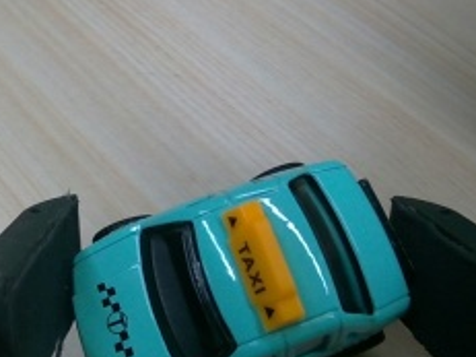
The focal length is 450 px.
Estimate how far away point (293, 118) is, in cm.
14.6
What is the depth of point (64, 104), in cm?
14.9
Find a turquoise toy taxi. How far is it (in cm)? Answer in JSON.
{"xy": [238, 285], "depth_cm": 6.7}
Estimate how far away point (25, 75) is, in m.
0.15
